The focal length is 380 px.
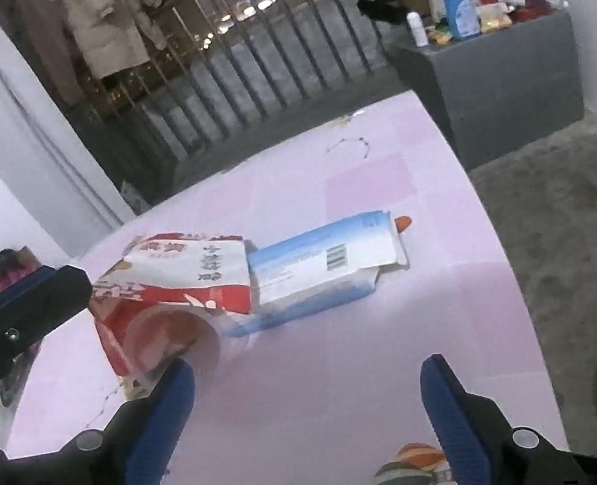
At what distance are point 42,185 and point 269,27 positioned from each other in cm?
154.4

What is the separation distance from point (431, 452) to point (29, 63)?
6.920 feet

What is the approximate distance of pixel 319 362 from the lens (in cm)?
25.6

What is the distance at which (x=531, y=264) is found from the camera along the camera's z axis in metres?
0.717

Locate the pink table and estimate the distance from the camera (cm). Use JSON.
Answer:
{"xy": [330, 357], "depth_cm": 25.5}

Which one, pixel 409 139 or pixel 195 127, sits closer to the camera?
pixel 409 139

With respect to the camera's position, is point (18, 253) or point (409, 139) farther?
point (18, 253)

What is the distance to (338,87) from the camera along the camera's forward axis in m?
2.201

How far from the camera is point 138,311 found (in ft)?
0.832

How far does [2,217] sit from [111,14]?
1069 mm

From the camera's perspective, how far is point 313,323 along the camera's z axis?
0.287 m

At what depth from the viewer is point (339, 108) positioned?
1.926 m

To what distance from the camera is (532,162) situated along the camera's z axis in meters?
0.937

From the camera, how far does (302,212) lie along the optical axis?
408 millimetres

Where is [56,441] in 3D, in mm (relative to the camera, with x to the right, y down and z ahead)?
(-287, 224, 325)

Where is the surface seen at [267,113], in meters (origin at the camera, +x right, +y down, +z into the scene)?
(-0.207, -0.849, 2.370)

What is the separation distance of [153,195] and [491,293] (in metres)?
2.122

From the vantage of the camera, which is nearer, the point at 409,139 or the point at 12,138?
the point at 409,139
